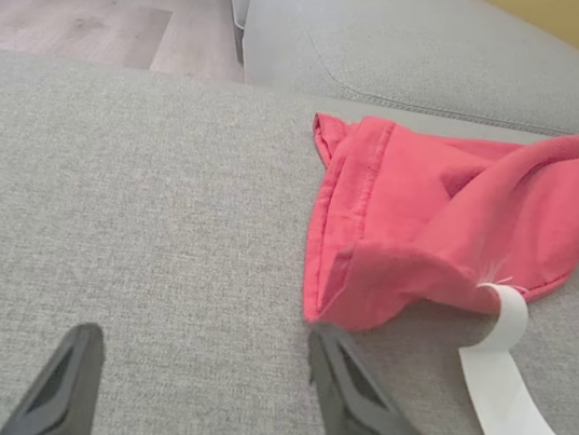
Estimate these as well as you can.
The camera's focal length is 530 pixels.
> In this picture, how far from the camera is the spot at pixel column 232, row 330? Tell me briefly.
Somewhere near 17.5 cm.
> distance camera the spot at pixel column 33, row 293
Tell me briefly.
Somewhere near 16.6 cm.
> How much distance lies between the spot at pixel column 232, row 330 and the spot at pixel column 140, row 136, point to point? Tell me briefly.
Roughly 14.5 cm.
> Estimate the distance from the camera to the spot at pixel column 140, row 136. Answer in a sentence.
The camera is 28.0 cm from the spot at pixel column 140, row 136.
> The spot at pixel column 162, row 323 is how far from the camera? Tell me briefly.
Approximately 16.9 cm.
